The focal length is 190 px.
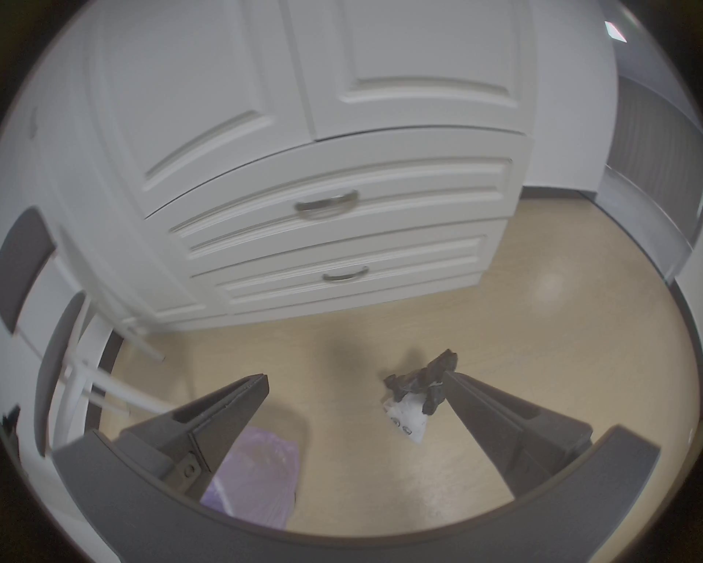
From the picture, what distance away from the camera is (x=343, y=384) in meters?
0.434

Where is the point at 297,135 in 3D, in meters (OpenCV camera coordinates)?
(-0.080, -0.214, 0.230)

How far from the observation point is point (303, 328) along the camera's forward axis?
0.560 metres

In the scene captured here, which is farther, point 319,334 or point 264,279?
point 319,334

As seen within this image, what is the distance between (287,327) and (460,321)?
518 millimetres

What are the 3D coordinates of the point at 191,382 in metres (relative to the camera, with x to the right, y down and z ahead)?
(-0.543, 0.337, 0.475)

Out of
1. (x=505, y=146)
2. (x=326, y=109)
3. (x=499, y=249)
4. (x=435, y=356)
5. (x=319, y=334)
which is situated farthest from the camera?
(x=499, y=249)

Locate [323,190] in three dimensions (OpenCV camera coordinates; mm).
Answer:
(-46, -150, 293)

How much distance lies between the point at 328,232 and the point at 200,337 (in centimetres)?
65.9

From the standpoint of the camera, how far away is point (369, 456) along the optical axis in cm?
31.4

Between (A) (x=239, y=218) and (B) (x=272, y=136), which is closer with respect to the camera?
(B) (x=272, y=136)

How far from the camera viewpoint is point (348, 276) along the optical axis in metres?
0.444

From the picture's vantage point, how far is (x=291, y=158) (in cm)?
24.9

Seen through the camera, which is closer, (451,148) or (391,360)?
(451,148)

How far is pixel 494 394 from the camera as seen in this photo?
0.185ft

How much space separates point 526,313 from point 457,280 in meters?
0.252

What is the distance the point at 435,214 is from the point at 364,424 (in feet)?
1.533

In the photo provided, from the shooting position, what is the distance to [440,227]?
0.368 metres

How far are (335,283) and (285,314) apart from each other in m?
0.218

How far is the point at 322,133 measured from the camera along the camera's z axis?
23.2 cm

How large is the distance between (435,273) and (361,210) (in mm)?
273

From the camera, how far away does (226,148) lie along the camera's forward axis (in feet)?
0.733

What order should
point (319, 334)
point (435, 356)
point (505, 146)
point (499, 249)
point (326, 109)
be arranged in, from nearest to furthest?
point (326, 109)
point (505, 146)
point (435, 356)
point (319, 334)
point (499, 249)
